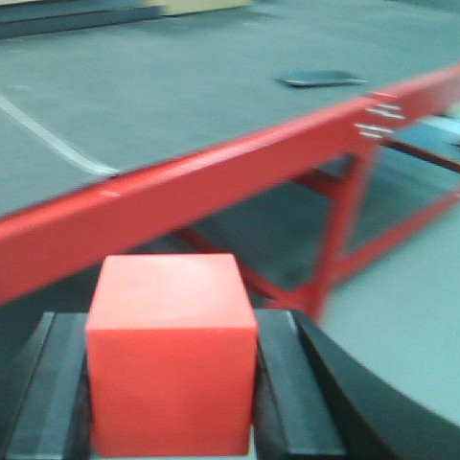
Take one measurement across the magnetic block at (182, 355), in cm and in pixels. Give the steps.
True span ≈ 3.4 cm
Edges: (87, 355), (257, 355)
Apparent span = 257 - 87 = 170 px
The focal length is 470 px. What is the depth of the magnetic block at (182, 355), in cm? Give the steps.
Depth = focal length · true span / apparent span = 470 · 3.4 / 170 = 9.4 cm
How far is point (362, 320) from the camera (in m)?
1.387
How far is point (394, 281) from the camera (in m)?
1.533
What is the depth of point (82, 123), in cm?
82.9
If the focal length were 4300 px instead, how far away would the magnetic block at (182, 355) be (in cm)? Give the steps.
Depth = focal length · true span / apparent span = 4300 · 3.4 / 170 = 86.0 cm
